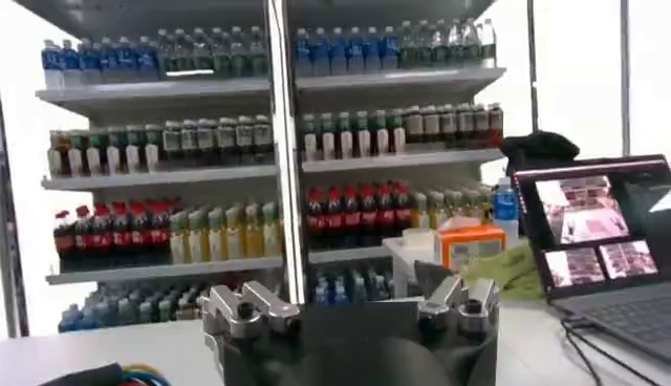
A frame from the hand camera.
Quick one: depth of the spot at (x=364, y=198)?
A) 3 ft
B) 5 ft

B

Tell me the distance from the viewpoint to the laptop at (x=603, y=236). A rough figure will do.

2 ft.

Camera distance of the spot at (x=197, y=315)?
A) 6 ft
B) 13 ft
C) 4 ft
D) 9 ft

C

What distance is there between the spot at (x=466, y=188) and the laptop at (x=603, y=236)?
A) 2 ft
B) 3 ft

B

